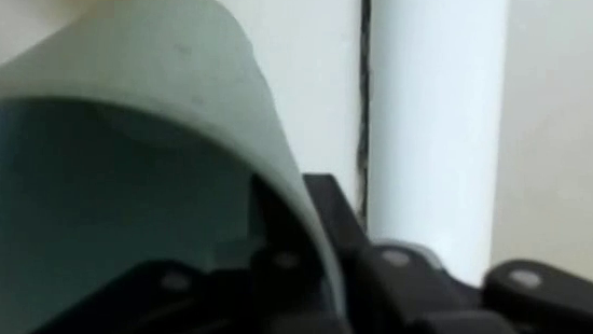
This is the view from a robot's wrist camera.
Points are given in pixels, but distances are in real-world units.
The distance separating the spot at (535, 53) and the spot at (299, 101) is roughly 24 cm.
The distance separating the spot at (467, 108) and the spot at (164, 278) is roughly 17 cm.
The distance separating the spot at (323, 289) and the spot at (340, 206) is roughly 3 cm.
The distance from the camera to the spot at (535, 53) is 47 cm.
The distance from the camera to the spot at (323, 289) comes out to 12 cm.
